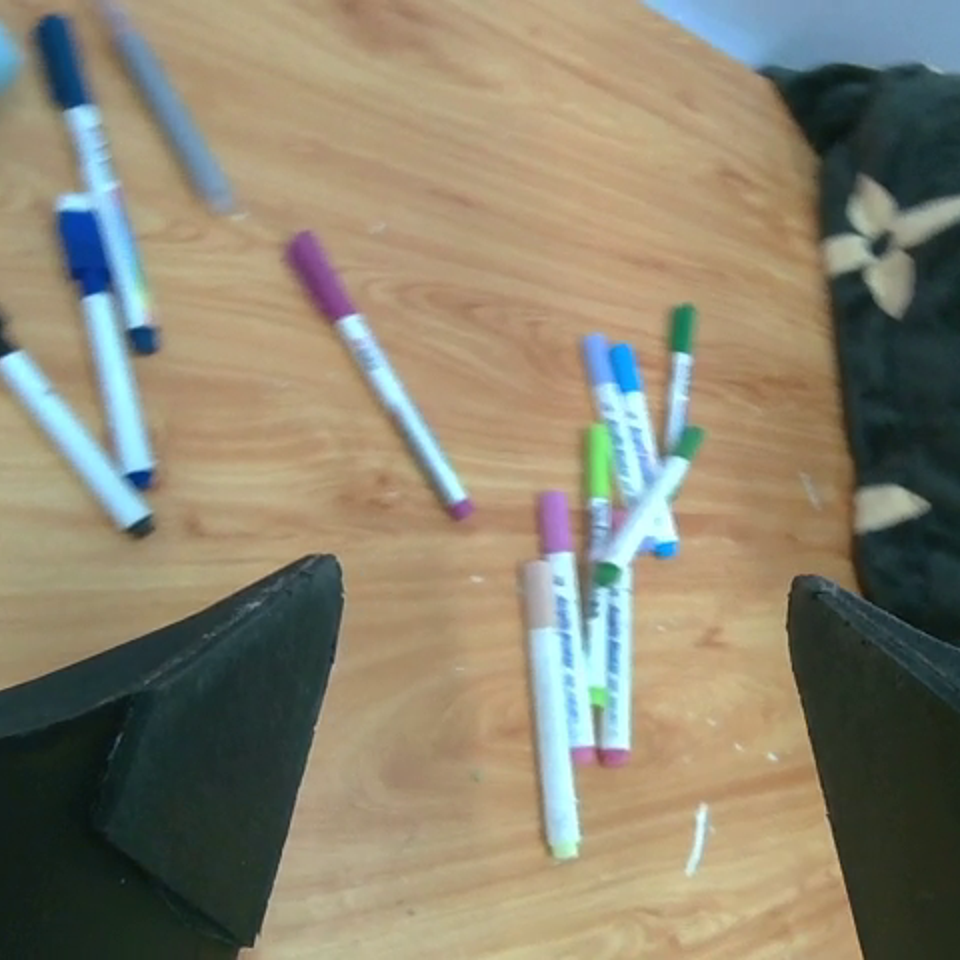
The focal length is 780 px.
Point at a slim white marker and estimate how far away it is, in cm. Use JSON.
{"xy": [563, 831], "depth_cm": 31.3}
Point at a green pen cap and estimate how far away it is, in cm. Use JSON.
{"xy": [599, 451], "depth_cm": 39.9}
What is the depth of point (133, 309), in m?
0.277
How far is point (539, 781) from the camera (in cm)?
32.4
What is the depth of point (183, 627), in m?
0.106
